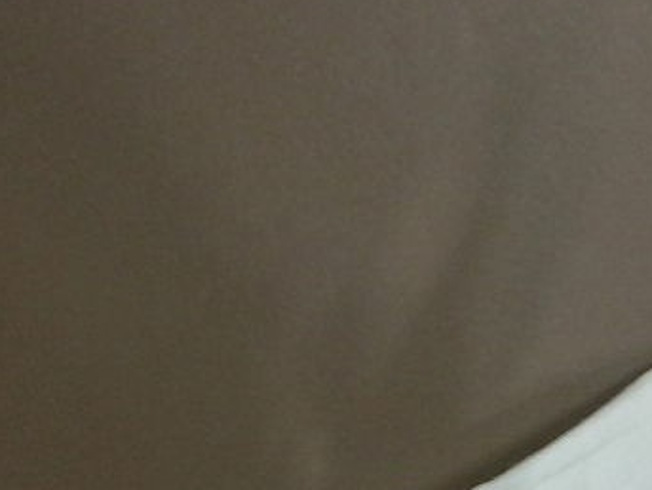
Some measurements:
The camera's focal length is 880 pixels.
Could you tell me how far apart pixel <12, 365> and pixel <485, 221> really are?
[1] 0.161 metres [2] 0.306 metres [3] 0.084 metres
3

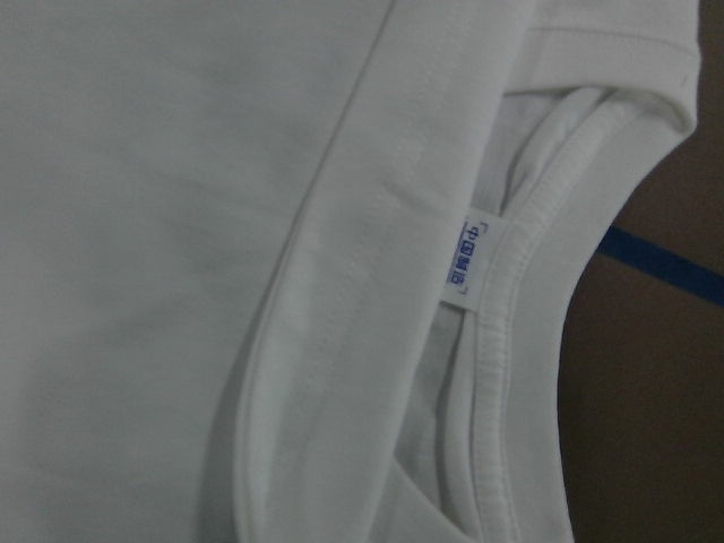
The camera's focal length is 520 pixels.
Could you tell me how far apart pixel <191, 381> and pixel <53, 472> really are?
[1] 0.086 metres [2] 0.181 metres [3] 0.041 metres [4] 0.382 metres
3

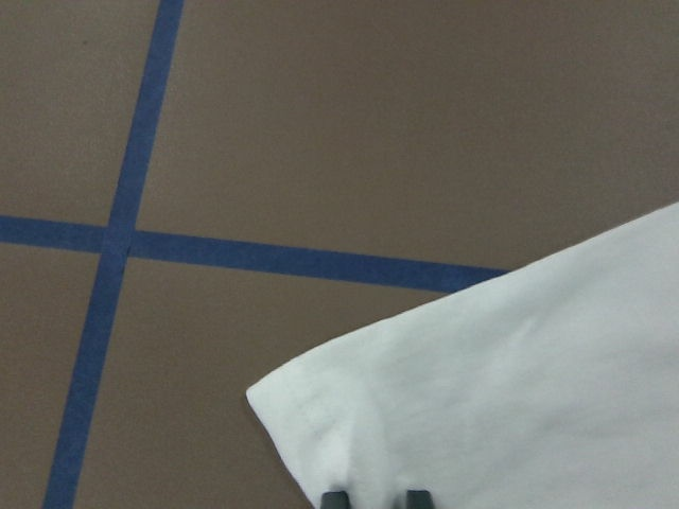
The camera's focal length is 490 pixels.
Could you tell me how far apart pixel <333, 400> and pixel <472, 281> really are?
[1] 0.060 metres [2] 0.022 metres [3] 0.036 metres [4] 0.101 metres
1

